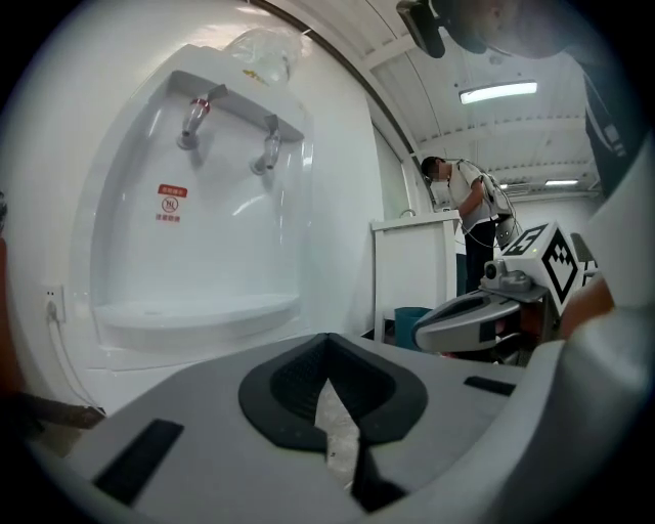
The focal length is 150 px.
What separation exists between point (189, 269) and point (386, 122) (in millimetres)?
2715

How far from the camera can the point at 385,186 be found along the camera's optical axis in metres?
1.610

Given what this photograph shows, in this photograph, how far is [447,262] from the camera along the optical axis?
2.174 feet

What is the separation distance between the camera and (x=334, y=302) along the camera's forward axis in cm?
68.6

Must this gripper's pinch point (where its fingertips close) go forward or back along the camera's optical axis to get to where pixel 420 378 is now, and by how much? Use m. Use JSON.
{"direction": "back", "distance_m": 0.066}

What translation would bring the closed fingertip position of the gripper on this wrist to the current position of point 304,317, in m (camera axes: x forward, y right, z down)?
(0.124, -0.040, 0.042)

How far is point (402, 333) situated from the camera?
0.637 meters

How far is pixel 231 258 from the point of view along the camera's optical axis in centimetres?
18.0

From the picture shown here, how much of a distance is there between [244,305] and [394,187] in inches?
88.40

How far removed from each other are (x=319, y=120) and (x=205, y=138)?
0.834 m

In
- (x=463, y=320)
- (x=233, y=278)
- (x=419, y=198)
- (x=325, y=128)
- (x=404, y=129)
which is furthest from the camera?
(x=419, y=198)

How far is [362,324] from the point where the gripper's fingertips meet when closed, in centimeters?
84.1

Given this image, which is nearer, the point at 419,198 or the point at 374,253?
the point at 374,253

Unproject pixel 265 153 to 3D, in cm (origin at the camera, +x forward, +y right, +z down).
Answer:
(18.0, -8.0, -14.3)

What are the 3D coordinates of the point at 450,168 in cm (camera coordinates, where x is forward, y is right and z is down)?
(104.1, 113.4, -80.6)

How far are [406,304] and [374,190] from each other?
0.812 metres

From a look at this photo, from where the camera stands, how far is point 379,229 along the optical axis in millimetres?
930

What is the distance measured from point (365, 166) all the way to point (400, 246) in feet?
2.072

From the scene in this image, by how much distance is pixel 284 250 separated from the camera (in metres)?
0.234

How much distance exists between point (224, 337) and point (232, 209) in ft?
0.516

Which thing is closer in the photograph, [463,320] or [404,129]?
[463,320]

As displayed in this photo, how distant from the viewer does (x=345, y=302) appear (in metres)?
0.744

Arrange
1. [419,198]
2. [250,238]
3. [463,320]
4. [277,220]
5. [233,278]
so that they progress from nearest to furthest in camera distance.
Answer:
[463,320]
[233,278]
[250,238]
[277,220]
[419,198]

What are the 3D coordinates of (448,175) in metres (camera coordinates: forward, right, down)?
(1.070, 1.119, -0.743)

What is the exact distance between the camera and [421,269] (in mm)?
769

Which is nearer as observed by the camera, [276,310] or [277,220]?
[276,310]

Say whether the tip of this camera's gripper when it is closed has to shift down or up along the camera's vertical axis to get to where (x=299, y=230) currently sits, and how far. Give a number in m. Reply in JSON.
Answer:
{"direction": "up", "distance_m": 0.097}
